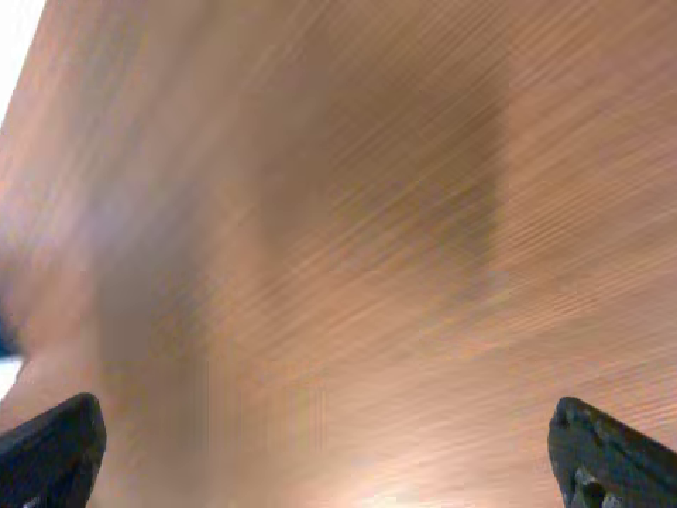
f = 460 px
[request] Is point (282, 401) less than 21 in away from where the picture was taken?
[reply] Yep
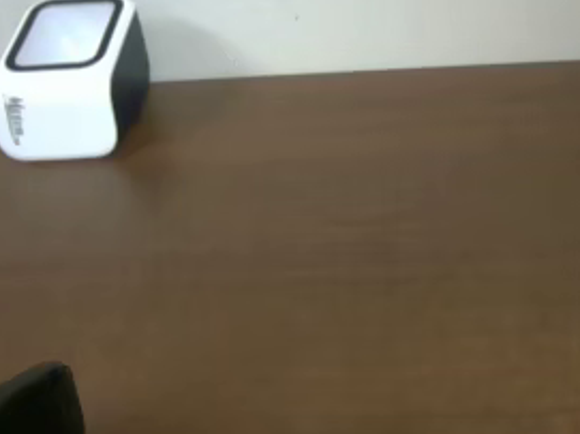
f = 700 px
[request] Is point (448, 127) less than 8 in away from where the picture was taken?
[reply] Nope
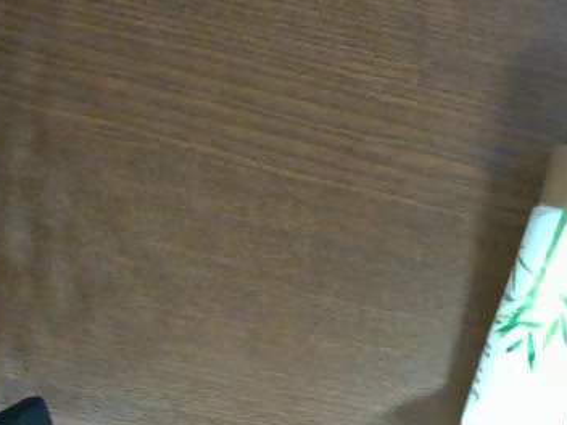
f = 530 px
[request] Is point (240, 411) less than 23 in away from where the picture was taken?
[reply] Yep
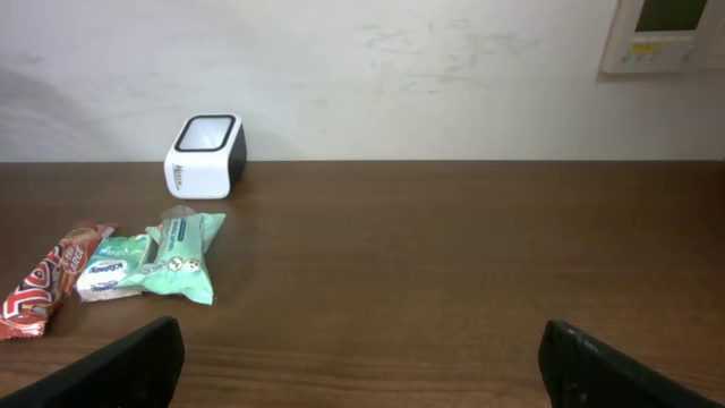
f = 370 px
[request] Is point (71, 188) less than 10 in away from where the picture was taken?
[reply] Nope
